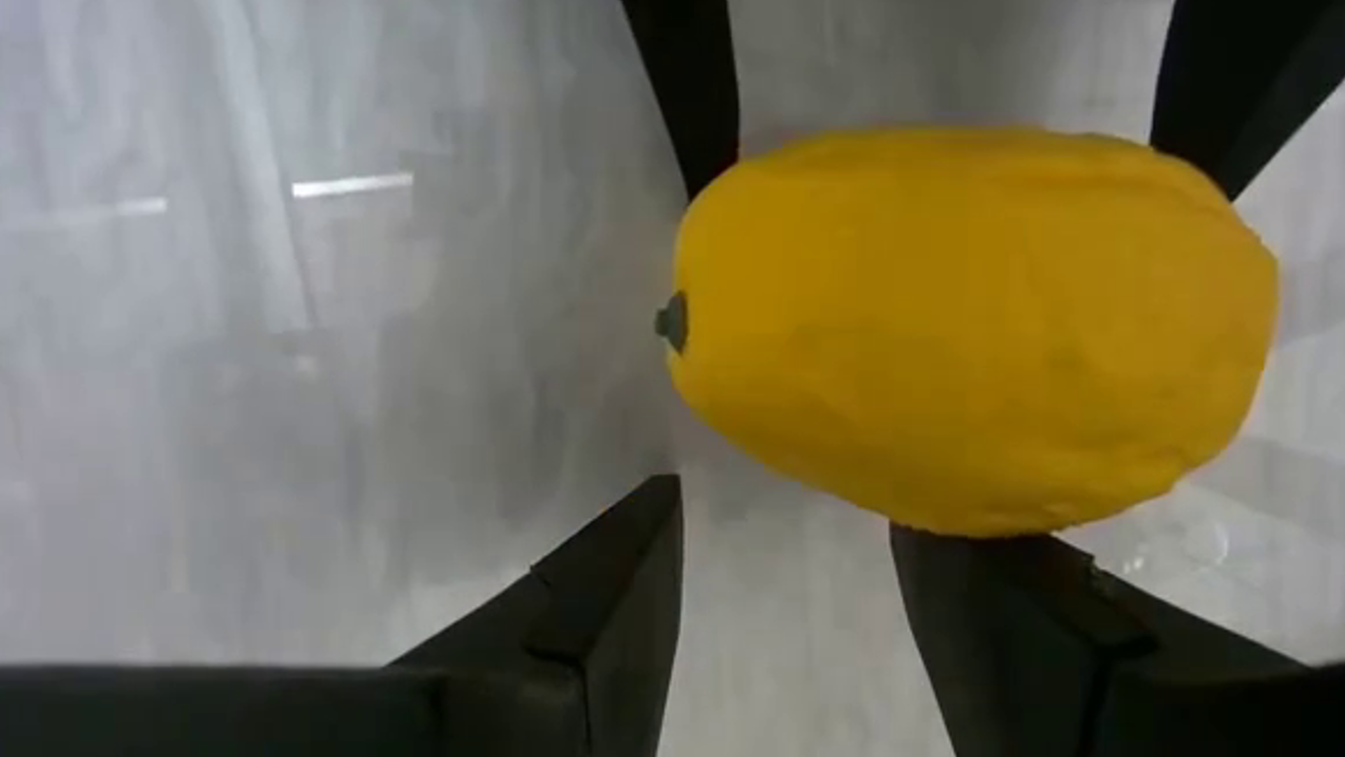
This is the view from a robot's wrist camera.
- For a two-finger grasp, how wide is the yellow fruit at 978,299? Use a full sentence.
- Side to side, the width of the yellow fruit at 978,299 is about 0.055 metres.
- What's the z-distance of the yellow fruit at 978,299 from the camera? Use a full sentence.
- The distance from the camera to the yellow fruit at 978,299 comes out to 0.067 metres.
